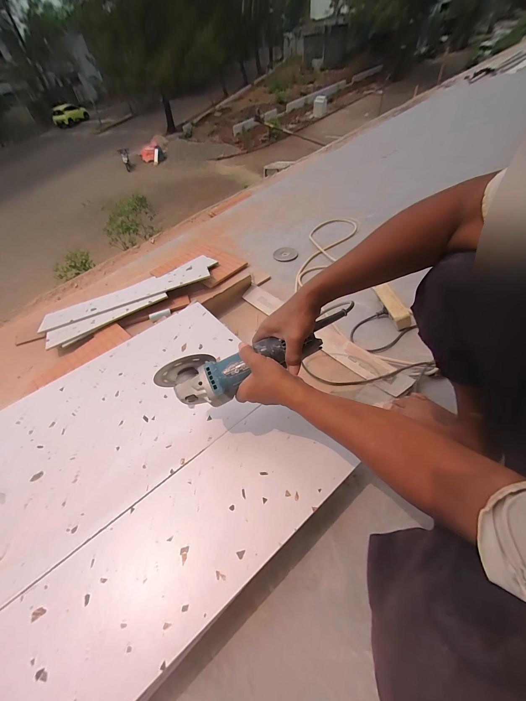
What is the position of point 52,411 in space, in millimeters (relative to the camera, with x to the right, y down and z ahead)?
(-463, 133, 596)

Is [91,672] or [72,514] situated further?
[72,514]

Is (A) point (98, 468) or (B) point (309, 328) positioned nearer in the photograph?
(B) point (309, 328)

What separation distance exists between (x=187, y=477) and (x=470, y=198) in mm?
567

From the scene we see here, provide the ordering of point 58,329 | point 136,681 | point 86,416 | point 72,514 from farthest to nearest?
point 58,329 → point 86,416 → point 72,514 → point 136,681

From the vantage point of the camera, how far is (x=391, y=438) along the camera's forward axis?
295 mm

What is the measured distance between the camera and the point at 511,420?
35.9 centimetres

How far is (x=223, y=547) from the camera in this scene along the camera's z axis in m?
0.414

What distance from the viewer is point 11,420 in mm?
587

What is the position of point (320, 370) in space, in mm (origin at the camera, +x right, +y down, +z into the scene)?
(152, 53, 714)

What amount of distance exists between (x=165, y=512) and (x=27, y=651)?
219 mm

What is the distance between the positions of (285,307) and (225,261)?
748 mm

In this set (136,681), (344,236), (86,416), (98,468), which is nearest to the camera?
(136,681)

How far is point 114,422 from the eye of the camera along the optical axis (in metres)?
0.566

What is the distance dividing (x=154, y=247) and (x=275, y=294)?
0.747 m

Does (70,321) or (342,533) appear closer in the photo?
(342,533)

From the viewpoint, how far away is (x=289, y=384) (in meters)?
0.368

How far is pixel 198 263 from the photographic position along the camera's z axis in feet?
3.404

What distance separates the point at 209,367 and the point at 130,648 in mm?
379

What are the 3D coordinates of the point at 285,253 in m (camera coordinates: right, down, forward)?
(0.092, -0.396, 1.110)

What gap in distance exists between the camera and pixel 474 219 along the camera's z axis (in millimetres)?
294

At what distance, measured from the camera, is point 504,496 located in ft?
0.694

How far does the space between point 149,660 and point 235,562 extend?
0.143 m
